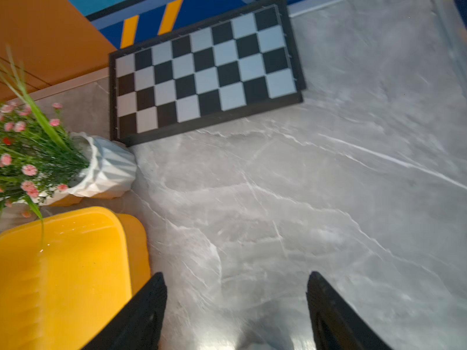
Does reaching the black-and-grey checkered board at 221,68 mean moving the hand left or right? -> Left
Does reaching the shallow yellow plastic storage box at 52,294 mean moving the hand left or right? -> Left
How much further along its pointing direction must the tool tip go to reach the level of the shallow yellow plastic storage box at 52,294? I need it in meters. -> 0.149 meters
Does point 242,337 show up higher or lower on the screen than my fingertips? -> Lower
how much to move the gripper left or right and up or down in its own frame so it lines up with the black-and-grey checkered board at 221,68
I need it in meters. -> Left: 0.025 meters, up: 0.084 meters
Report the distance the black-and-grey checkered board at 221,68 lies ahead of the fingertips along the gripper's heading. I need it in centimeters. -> 27.6 centimeters
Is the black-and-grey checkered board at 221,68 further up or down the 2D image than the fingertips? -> Up
